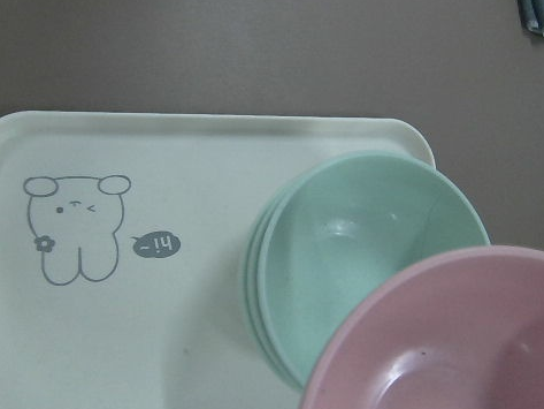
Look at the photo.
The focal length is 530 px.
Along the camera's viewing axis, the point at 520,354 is 0.211 m out.
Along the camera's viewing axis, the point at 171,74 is 0.346 m out.
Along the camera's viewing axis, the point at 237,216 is 0.344 m out.
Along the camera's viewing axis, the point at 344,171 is 0.291 m out.
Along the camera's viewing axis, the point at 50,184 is 0.305 m out.
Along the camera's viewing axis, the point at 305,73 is 0.383 m out.
